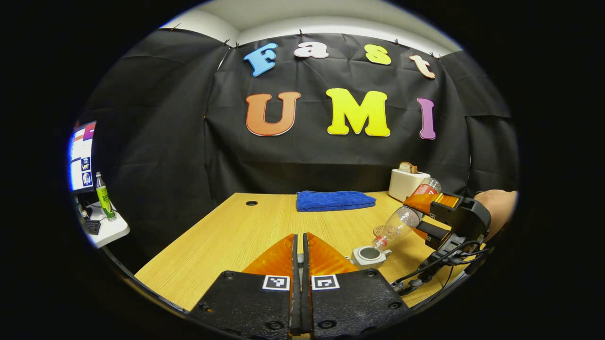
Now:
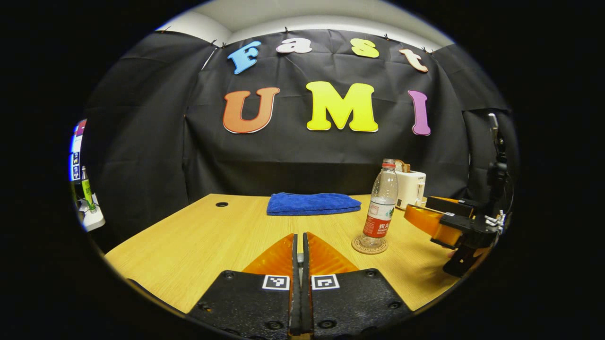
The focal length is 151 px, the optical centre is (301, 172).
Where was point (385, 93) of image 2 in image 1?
[397, 100]
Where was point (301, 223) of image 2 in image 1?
[329, 218]
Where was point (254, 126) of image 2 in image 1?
[277, 129]
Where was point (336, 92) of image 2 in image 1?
[353, 99]
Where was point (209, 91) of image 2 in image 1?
[228, 93]
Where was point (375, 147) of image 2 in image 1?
[387, 150]
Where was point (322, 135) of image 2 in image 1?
[341, 139]
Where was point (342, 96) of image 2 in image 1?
[359, 103]
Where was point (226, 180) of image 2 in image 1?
[251, 180]
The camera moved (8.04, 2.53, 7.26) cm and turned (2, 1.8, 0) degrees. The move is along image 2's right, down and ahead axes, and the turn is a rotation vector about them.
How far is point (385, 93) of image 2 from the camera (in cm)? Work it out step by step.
Match in image 1: (397, 100)
Lens distortion: too large to triangulate
Estimated depth ~ 57.6 cm
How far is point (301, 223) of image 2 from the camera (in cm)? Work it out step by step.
Match in image 1: (329, 218)
Lens distortion: too large to triangulate
Estimated depth ~ 41.2 cm
